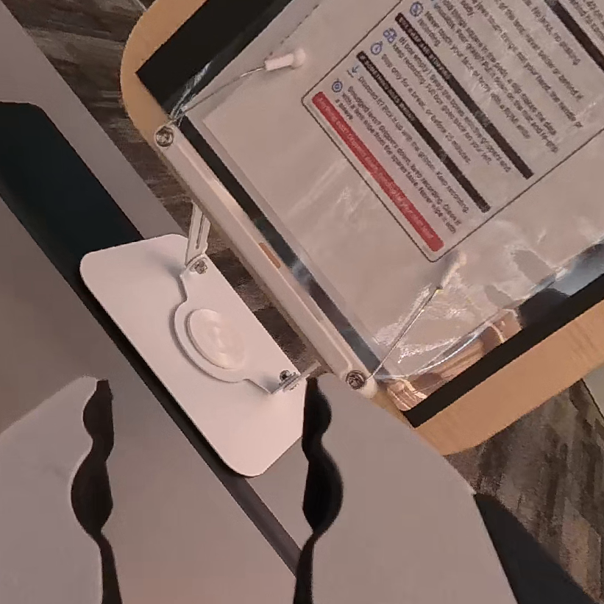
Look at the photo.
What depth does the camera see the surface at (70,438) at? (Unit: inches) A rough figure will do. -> About 4 inches
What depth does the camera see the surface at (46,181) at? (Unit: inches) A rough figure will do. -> About 20 inches
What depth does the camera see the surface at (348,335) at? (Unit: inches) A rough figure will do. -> About 15 inches
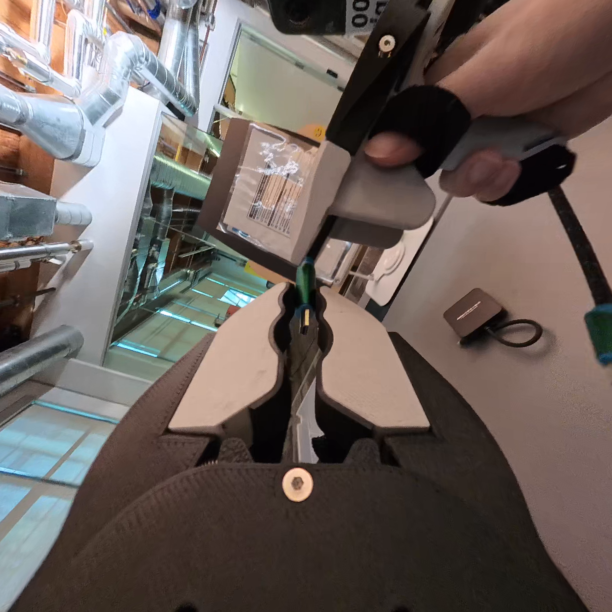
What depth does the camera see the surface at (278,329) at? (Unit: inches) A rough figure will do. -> About 4 inches
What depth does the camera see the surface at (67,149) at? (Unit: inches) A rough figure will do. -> About 82 inches
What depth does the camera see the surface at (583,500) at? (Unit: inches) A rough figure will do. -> About 8 inches
